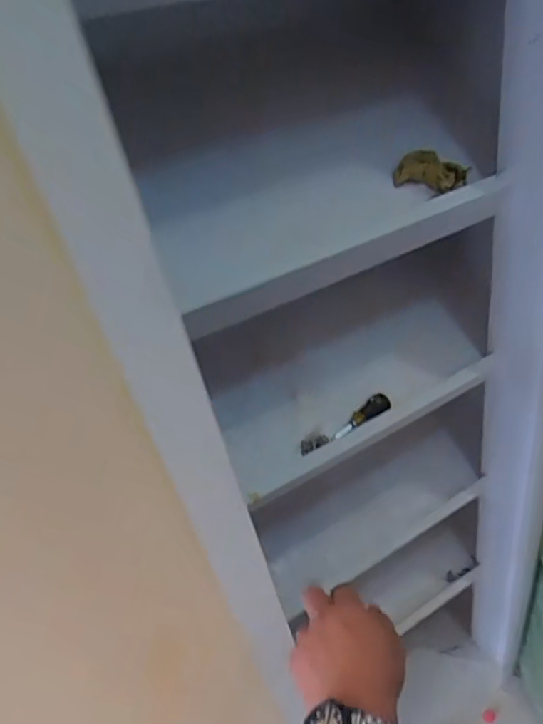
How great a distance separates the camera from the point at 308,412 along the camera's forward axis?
805mm

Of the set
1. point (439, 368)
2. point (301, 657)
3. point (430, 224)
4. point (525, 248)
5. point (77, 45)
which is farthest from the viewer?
point (439, 368)

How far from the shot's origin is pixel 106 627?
52.5cm

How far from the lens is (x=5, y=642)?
50.4 centimetres

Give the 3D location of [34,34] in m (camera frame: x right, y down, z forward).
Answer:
(-0.107, -0.148, 0.317)

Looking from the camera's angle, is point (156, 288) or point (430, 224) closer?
point (156, 288)

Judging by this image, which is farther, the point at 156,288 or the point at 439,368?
the point at 439,368

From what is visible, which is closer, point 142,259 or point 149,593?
point 142,259

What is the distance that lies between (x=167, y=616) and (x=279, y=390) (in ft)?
1.147

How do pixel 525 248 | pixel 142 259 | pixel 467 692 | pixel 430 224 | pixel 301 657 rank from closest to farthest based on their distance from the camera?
pixel 142 259 → pixel 301 657 → pixel 430 224 → pixel 525 248 → pixel 467 692

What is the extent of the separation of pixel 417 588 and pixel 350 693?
75.8 centimetres

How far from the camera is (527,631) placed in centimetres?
120.6

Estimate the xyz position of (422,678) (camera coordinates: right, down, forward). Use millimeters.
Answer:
(364, 765, 1226)

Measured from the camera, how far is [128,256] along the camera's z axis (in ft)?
1.215

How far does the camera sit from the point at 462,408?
94.3 centimetres

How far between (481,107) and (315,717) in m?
0.874

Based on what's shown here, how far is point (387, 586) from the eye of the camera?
107.4cm

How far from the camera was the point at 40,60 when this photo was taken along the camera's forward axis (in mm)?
322

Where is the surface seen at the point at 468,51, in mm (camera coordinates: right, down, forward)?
(257, -386, 778)

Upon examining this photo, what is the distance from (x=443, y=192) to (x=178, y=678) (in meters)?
0.607

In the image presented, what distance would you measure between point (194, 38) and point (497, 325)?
507 millimetres

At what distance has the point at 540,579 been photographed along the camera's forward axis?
1119 mm

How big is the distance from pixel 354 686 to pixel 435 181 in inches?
22.58
